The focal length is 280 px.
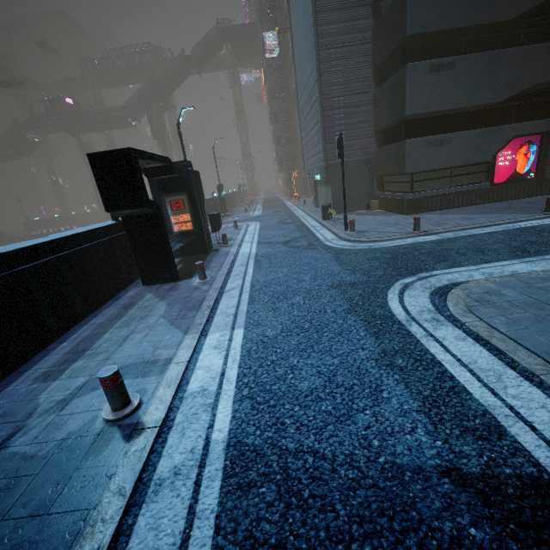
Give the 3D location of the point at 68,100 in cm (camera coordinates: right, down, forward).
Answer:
(-3690, -3122, 4909)

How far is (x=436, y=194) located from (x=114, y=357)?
589 inches

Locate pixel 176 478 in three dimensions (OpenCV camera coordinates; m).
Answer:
(-0.95, 1.95, 2.64)

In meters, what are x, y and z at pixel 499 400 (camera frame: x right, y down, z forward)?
(2.42, 1.35, 2.97)

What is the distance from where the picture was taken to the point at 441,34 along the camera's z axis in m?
12.0

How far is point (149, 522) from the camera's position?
232cm

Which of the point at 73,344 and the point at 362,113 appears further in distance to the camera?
the point at 362,113

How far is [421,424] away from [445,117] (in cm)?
1612

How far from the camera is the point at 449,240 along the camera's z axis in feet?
29.1

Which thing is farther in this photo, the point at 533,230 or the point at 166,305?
the point at 533,230

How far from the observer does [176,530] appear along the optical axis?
2227 millimetres

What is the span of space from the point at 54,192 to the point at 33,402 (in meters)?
83.5

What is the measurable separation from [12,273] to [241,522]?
5.83 m

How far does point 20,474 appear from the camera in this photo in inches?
115

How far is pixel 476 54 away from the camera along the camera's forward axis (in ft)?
38.9

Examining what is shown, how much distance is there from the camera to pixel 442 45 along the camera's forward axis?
42.2ft

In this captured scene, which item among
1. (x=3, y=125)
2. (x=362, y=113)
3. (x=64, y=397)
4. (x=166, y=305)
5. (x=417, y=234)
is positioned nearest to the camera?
(x=64, y=397)

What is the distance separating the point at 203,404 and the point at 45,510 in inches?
64.3

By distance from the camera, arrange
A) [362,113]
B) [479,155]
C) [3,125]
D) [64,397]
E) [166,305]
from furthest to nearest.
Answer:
[3,125]
[362,113]
[479,155]
[166,305]
[64,397]

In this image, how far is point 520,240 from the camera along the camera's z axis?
7914mm

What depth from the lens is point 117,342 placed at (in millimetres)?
5418

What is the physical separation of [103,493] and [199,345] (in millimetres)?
2469

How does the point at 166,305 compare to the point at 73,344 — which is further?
the point at 166,305
